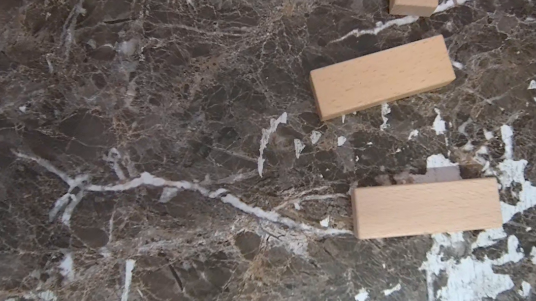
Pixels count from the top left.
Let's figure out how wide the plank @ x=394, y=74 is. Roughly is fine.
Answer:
3 cm
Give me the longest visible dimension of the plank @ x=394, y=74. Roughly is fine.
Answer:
9 cm
